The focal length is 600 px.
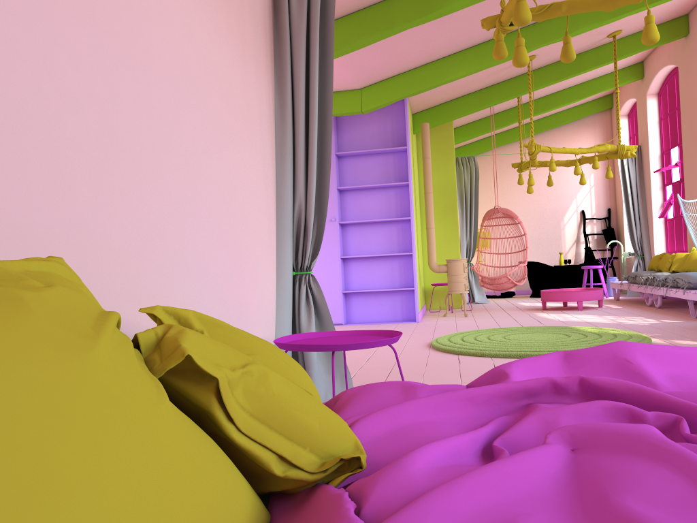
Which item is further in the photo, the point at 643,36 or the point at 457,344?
the point at 457,344

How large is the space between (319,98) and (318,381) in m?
1.69

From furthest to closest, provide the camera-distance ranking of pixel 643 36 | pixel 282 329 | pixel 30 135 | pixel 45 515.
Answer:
pixel 643 36
pixel 282 329
pixel 30 135
pixel 45 515

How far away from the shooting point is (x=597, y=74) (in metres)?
10.5

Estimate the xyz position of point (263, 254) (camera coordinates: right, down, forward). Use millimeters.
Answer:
(-454, -76, 3231)

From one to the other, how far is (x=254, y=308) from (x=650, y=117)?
9835mm

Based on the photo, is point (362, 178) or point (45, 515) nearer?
point (45, 515)

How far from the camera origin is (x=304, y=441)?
119 cm

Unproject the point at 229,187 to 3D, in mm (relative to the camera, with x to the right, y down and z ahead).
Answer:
(-546, -372, 2776)

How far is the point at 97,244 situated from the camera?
5.61 feet

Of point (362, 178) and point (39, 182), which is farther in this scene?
point (362, 178)

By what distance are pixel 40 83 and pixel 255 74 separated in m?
1.86

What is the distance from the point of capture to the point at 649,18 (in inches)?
143

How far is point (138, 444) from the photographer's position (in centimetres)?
77

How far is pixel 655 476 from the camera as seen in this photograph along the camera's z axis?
0.98 meters

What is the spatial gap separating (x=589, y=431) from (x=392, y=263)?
716 cm

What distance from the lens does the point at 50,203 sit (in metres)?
1.52

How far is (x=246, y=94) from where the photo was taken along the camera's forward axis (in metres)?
3.08

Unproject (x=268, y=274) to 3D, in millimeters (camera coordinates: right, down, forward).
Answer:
(-437, 34, 3297)

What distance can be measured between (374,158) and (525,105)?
4.08 metres

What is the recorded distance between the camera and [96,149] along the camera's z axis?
173 centimetres

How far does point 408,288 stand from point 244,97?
5293 mm

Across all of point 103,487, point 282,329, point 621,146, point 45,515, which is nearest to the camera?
point 45,515
